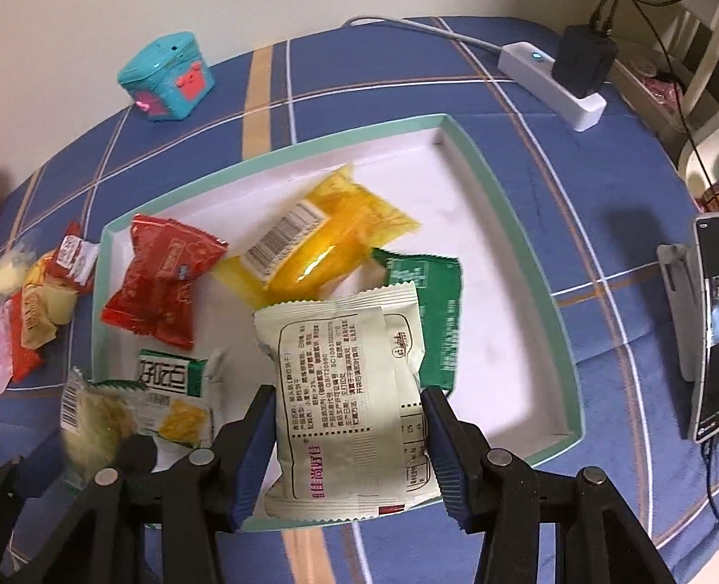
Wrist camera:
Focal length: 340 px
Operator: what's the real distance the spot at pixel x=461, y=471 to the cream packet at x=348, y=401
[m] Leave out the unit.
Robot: 0.046
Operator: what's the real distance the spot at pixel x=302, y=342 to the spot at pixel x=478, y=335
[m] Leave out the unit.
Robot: 0.121
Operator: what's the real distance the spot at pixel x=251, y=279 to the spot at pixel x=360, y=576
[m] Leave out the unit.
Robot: 0.190
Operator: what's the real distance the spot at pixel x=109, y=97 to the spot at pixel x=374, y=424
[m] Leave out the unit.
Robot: 0.544
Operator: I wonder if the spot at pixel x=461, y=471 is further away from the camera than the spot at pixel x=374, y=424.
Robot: No
